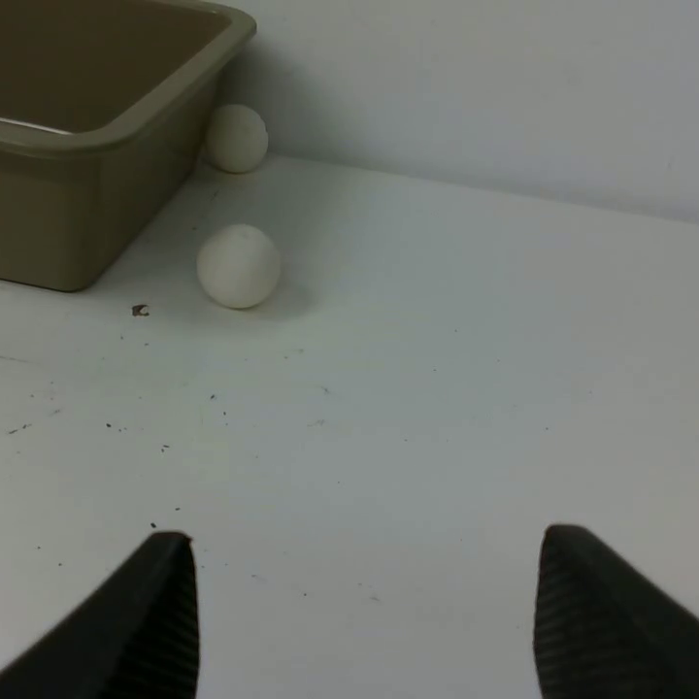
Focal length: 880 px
The real-world width of the ball near <238, 255> is close to 3.9 cm.
The ball near <238, 255> sits 41.0 cm from the camera.
